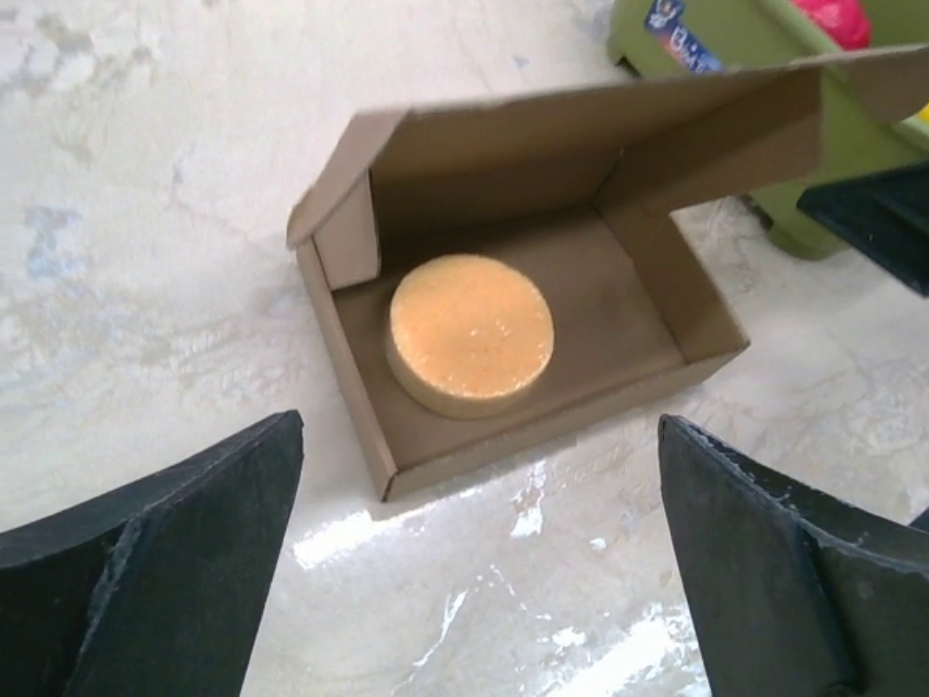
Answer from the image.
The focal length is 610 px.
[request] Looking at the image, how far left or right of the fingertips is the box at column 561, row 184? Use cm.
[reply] Right: 5.0 cm.
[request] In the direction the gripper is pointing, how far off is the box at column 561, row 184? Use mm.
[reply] 320 mm.
